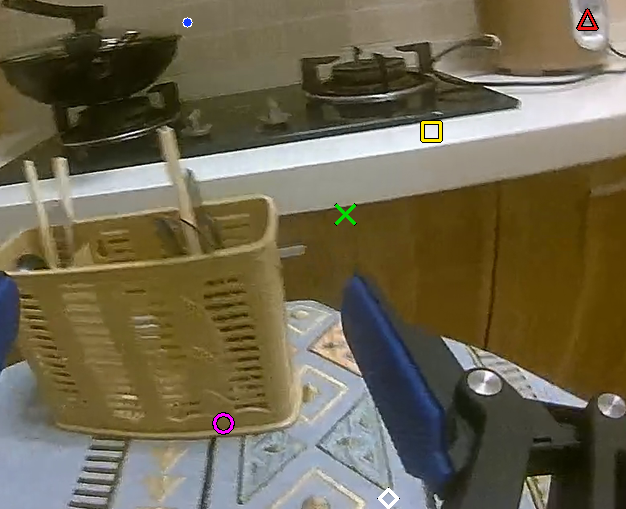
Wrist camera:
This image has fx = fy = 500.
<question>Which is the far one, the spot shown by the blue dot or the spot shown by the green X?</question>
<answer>spot shown by the blue dot</answer>
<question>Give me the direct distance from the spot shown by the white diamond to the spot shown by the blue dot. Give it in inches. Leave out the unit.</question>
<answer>37.2</answer>
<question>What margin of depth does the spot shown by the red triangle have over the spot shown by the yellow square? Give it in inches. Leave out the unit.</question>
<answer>5.0</answer>
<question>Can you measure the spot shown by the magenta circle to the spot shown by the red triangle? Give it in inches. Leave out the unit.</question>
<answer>30.0</answer>
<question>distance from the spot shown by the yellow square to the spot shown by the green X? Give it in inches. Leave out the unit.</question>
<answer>5.2</answer>
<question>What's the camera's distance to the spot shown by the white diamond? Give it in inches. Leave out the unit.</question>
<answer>10.4</answer>
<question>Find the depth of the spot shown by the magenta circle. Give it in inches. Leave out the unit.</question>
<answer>12.5</answer>
